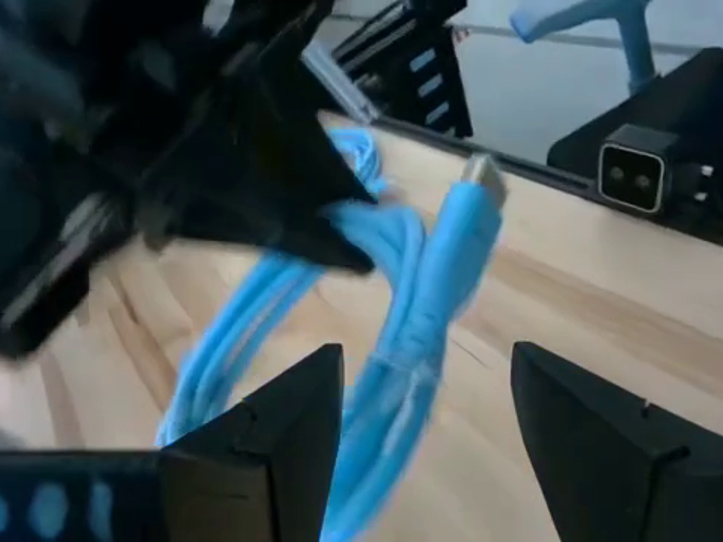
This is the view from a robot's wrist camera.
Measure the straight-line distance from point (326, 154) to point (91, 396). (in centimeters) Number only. 34.1
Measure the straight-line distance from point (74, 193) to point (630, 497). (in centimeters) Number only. 14.3
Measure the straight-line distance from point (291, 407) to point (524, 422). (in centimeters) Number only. 4.9
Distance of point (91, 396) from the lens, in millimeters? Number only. 402
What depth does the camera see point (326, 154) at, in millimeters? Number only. 171
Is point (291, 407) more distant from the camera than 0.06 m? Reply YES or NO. YES
